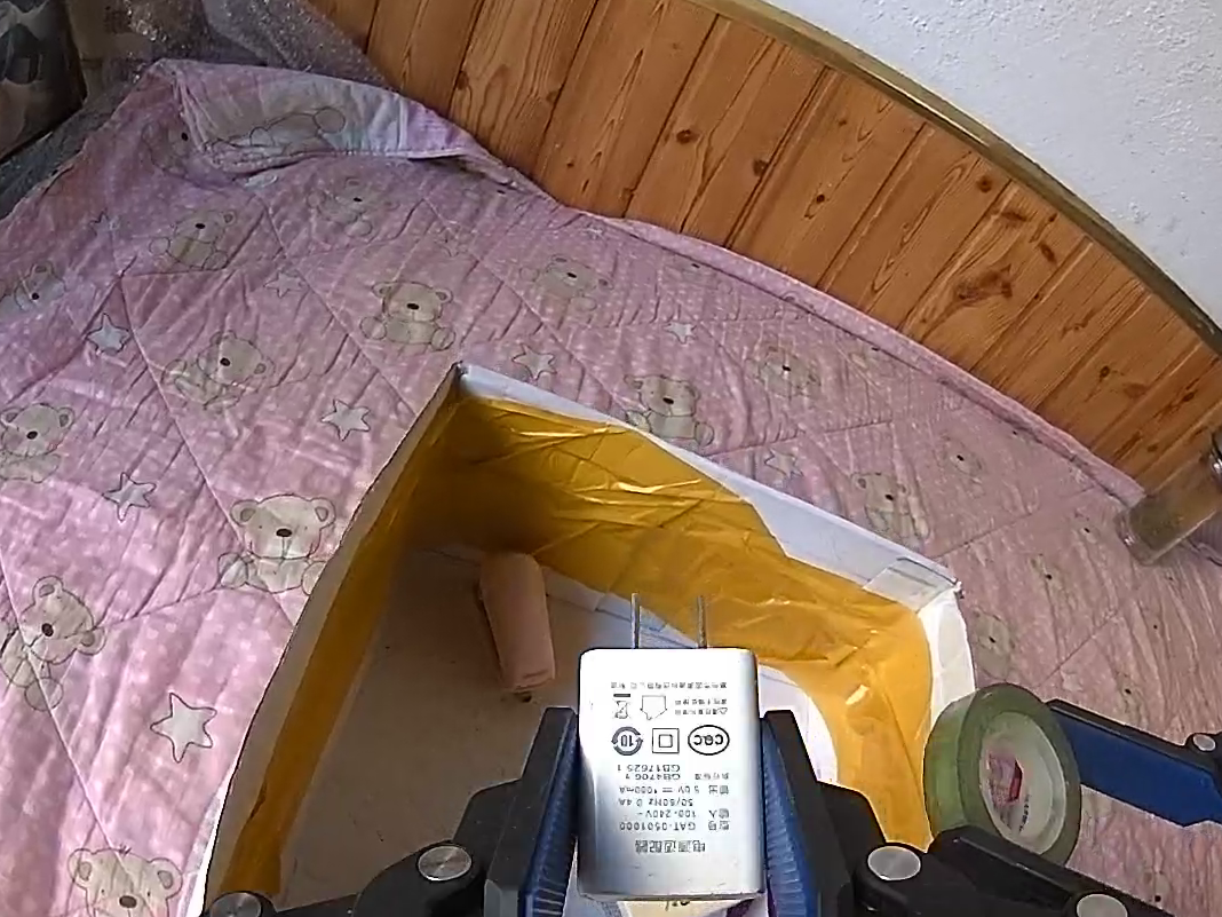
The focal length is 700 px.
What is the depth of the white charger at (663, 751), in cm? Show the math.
Physical size ≈ 2.9 cm
Opposite edges: (583, 753), (759, 750)
Size in the image = sqrt((759 - 583)^2 + (753 - 750)^2) = 176 px
Distance from the camera = focal length * physical size / size in the image = 700 * 2.9 / 176 = 11.5 cm
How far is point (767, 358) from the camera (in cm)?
53.5
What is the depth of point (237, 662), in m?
0.26
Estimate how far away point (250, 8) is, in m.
0.37
